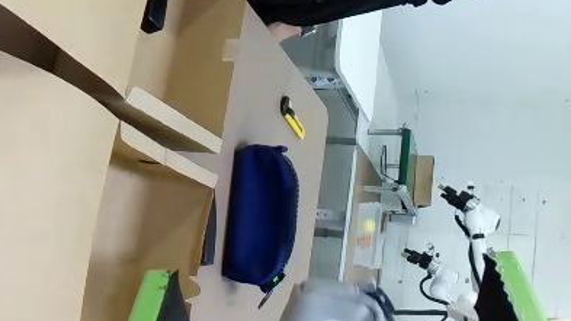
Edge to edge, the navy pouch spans 10.9 centimetres.
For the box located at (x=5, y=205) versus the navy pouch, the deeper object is the navy pouch.
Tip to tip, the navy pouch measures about 21.3 centimetres.
